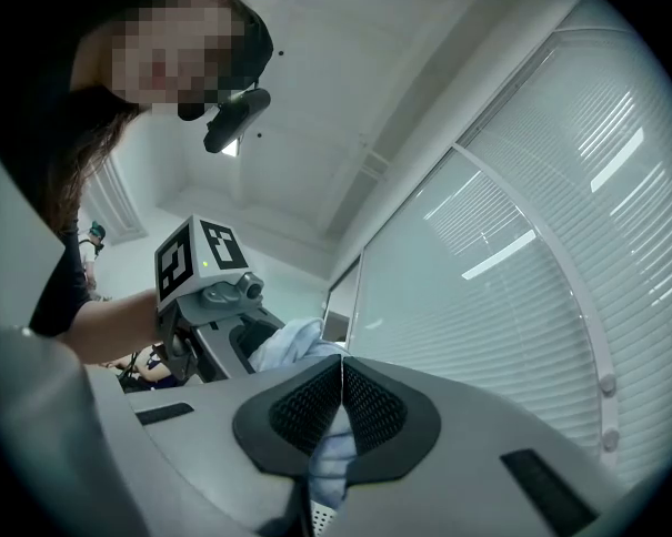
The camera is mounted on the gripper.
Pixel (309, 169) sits 82.7 inches from the camera.
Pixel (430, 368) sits 17.3 inches from the camera.
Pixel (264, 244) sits 92.8 inches from the camera.
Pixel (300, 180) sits 88.5 inches from the camera.
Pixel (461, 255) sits 19.8 inches from the camera.
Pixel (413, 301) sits 25.8 inches from the camera.
